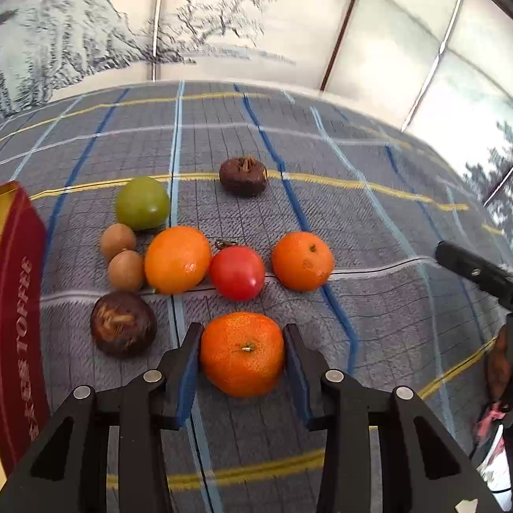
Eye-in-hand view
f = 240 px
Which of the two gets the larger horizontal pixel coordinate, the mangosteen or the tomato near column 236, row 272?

The tomato

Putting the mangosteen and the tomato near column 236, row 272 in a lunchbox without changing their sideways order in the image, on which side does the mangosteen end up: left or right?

Left

